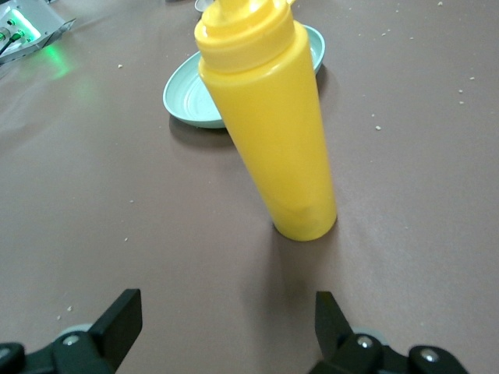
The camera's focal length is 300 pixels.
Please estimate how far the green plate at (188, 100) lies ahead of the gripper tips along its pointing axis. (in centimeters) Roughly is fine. 23 cm
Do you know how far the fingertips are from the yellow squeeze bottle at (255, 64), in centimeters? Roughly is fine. 12 cm
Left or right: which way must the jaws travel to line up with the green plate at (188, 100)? left
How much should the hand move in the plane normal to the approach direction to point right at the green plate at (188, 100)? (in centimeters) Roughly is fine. left 7 cm, up 14 cm
